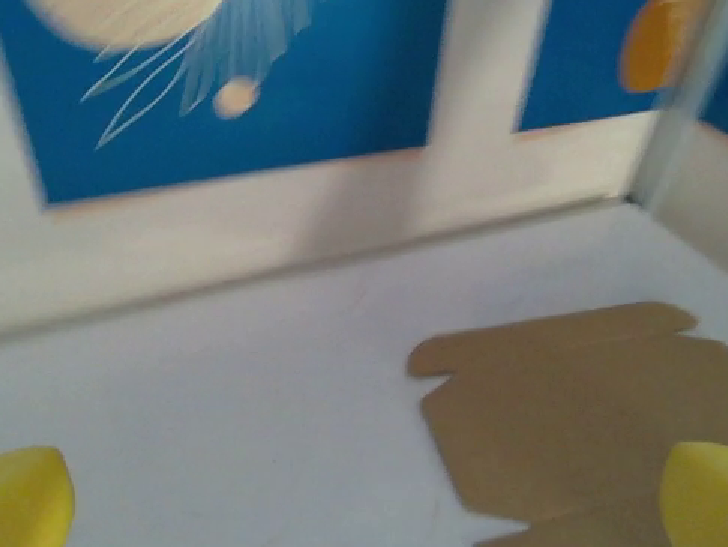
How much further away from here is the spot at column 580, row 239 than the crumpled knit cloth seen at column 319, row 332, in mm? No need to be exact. I'd need a view that shows the crumpled knit cloth, and this one doesn't.
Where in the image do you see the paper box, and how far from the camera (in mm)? column 595, row 406, 582 millimetres
